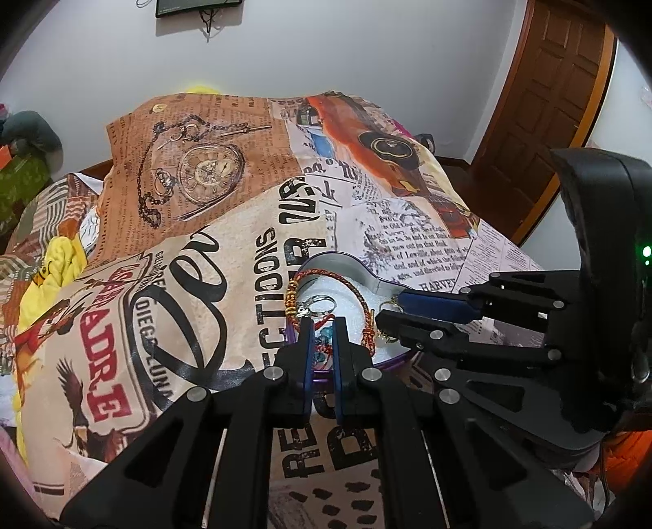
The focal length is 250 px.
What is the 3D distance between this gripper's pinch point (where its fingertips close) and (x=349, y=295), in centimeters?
5.1

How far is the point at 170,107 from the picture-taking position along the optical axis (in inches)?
14.41

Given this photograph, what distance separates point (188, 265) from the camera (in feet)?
0.67

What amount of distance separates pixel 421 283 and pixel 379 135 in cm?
49.6

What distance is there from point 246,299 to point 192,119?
1.385ft

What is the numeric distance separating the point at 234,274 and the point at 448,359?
0.18 metres

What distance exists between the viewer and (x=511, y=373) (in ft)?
0.25

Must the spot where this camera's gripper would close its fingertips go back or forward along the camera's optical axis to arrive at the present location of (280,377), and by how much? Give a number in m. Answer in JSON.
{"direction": "back", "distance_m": 0.055}

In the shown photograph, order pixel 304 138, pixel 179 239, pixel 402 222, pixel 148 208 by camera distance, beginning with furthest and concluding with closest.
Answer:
pixel 304 138 > pixel 148 208 > pixel 179 239 > pixel 402 222

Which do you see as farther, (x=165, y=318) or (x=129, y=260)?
(x=129, y=260)

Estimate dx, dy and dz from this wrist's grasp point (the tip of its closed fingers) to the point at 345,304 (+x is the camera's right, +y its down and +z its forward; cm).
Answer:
(1.3, -0.5, 4.1)

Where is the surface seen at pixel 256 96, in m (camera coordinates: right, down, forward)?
(-0.357, -0.851, 1.041)

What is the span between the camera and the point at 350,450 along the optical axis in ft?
0.37

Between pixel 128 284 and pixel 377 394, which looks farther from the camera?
pixel 128 284

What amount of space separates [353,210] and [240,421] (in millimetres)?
237

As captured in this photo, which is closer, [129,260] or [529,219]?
[129,260]

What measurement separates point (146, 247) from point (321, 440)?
0.38 meters

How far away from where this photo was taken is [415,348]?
124mm

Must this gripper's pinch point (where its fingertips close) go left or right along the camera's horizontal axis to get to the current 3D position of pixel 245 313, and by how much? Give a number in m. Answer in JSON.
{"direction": "left", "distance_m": 0.062}

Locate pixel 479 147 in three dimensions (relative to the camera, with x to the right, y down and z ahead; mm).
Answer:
(1283, -964, 1652)

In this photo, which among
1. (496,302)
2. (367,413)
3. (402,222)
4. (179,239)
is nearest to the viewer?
(367,413)

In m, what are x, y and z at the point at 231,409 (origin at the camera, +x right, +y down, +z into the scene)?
(-0.030, 0.046, 0.064)

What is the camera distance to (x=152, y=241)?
1.088 feet

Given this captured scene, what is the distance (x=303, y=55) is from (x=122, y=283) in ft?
4.25

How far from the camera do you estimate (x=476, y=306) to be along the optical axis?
0.413 ft

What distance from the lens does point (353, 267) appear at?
191 millimetres

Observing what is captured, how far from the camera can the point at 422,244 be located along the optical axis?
251mm
